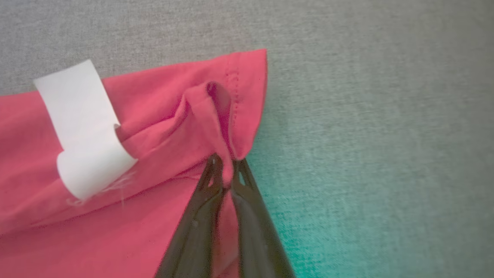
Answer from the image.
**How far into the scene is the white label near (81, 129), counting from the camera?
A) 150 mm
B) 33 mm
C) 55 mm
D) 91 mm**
D

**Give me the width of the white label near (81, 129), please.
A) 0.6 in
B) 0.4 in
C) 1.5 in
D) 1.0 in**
D

